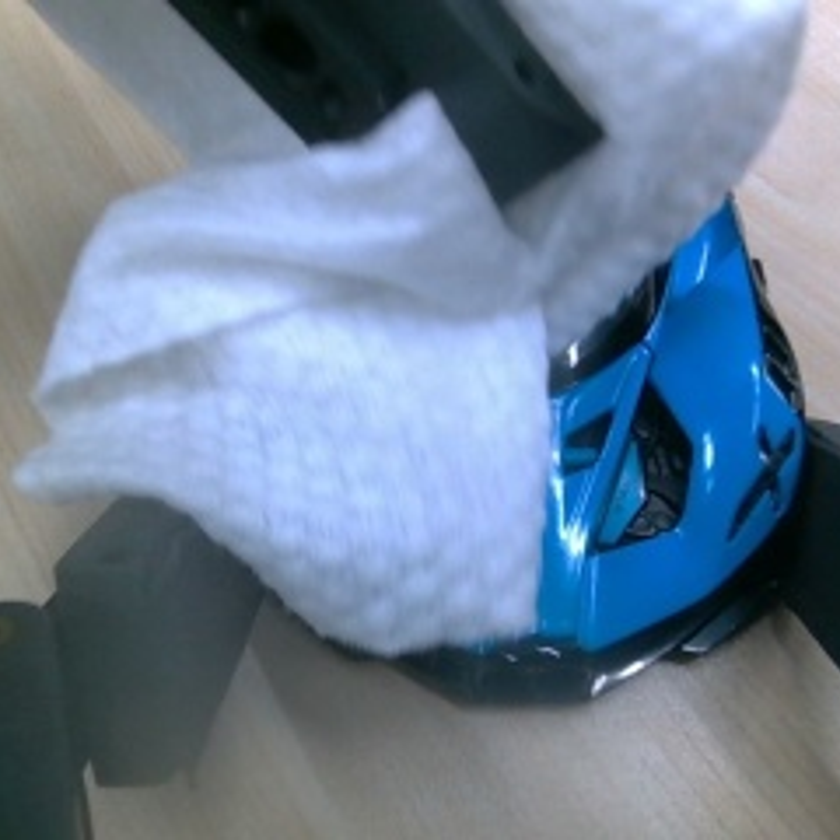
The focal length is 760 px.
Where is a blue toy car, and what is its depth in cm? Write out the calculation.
Location: (673, 386)
Edge pixels: (549, 697), (762, 272)
Span in the image = sqrt((762 - 549)^2 + (697 - 272)^2) = 475 px
Physical span: about 6.1 cm
Distance from the camera = focal length * physical span / span in the image = 760 * 6.1 / 475 = 9.8 cm
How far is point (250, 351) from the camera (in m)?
0.069
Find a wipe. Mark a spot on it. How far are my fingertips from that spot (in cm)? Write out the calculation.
Where the fingertips would meet: pixel (514, 463), depth: about 11.2 cm
Wipe: pixel (316, 316), depth: about 7.1 cm
Ahead = object depth - fingertip depth = 7.1 - 11.2 = -4.1 cm
Right of the fingertips: about -2.2 cm
Down from the fingertips: about -1.6 cm
Total distance = sqrt(ahead^2 + right^2 + down^2) = sqrt((-4.1)^2 + (-2.2)^2 + (-1.6)^2) = 4.9 cm
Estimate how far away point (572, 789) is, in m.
0.092
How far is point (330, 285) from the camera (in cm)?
7.1
